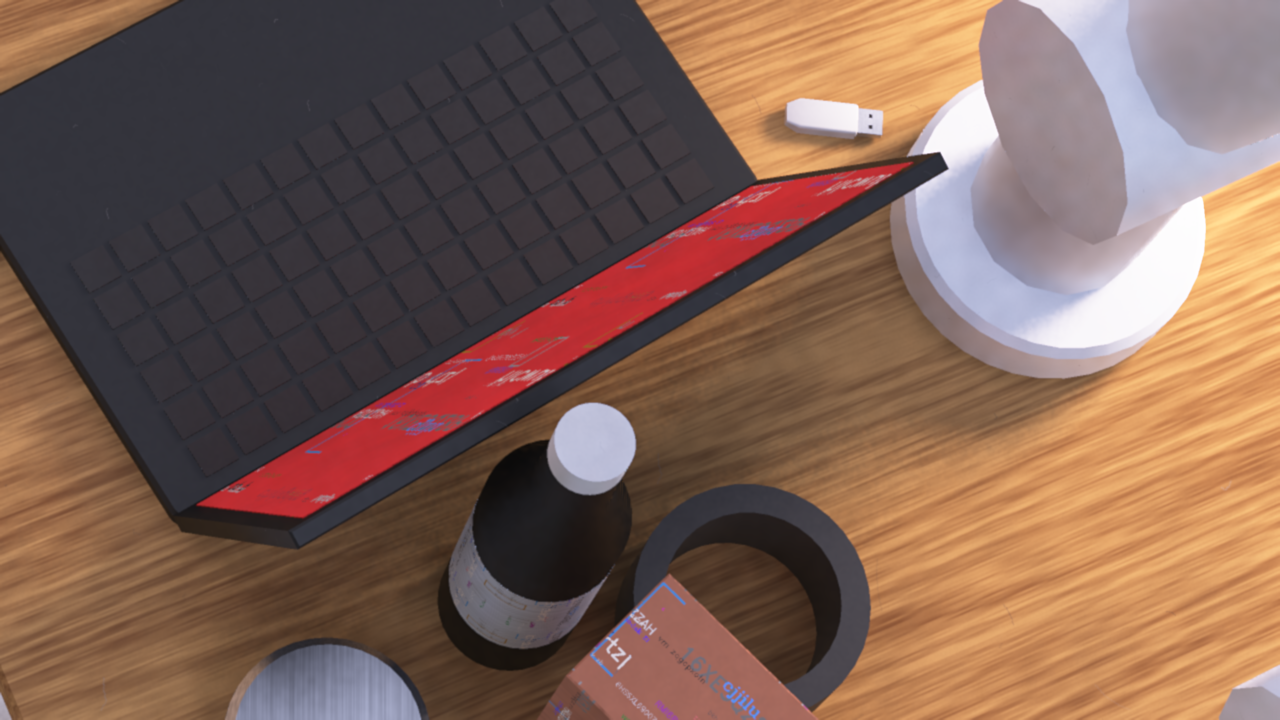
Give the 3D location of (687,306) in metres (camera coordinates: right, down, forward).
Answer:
(0.018, -0.021, 1.331)

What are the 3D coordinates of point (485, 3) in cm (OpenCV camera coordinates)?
(-6.9, -16.0, 154.8)

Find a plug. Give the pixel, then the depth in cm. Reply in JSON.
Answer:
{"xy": [833, 119], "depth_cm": 156.4}

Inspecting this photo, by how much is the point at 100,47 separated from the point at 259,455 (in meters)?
0.197

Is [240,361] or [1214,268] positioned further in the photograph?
[1214,268]

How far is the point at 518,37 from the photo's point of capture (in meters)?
1.546

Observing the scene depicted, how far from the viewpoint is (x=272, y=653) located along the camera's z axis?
4.648 feet

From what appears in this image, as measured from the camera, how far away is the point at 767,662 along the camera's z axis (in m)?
1.485

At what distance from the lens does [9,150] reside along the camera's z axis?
4.878ft

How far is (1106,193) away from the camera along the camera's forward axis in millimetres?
1358

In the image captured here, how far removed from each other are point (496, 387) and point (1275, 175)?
443 millimetres

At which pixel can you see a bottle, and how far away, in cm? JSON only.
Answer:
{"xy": [540, 542], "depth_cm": 131.5}

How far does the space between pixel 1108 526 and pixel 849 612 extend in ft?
0.493

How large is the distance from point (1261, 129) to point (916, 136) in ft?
0.960

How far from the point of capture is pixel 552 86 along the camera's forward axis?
5.055ft

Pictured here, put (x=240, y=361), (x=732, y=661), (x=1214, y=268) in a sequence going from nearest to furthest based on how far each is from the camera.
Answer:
1. (x=732, y=661)
2. (x=240, y=361)
3. (x=1214, y=268)

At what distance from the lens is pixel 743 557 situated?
1499mm

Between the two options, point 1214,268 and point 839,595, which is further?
point 1214,268

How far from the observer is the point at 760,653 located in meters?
1.486
